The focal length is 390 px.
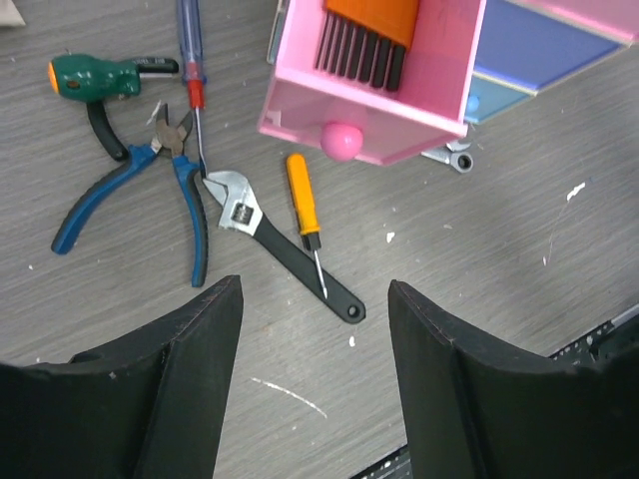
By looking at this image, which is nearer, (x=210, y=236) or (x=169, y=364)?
(x=169, y=364)

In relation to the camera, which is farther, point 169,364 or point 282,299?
point 282,299

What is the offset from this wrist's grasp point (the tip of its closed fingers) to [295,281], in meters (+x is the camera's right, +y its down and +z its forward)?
(-0.020, 0.020, 0.209)

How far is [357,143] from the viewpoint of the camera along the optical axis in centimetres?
16.9

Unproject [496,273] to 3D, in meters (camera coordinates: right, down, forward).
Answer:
(0.187, 0.035, 0.411)

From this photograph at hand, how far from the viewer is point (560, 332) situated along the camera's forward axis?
0.428 m

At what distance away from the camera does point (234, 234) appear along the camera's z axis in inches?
13.67

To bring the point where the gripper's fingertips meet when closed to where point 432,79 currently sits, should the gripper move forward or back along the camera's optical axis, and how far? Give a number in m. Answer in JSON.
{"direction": "forward", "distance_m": 0.026}

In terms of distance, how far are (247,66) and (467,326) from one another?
332mm

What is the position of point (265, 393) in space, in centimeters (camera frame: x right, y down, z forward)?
(-4.9, 13.6, 34.7)

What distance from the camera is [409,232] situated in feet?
1.275

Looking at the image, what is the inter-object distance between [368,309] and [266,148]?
17.9 centimetres

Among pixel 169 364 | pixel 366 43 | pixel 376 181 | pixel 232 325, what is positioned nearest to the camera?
pixel 169 364

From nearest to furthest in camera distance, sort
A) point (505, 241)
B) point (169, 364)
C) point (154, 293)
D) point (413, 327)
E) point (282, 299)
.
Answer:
point (169, 364), point (413, 327), point (154, 293), point (282, 299), point (505, 241)

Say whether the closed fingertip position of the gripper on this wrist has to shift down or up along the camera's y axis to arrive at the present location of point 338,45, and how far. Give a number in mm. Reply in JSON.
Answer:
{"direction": "up", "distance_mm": 119}

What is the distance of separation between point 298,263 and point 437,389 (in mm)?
269

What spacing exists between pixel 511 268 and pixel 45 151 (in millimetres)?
451

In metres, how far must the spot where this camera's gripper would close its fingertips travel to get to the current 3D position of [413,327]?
0.050

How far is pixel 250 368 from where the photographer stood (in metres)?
0.345

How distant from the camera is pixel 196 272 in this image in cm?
32.4

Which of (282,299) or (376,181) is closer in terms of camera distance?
(282,299)

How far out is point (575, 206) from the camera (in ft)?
1.446

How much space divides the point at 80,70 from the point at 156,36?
82mm

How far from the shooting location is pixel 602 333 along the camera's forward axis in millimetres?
442

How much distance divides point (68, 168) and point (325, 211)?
220mm

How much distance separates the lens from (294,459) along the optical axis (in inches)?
13.81

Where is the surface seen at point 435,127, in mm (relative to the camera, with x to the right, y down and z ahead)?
(43, -42, 145)
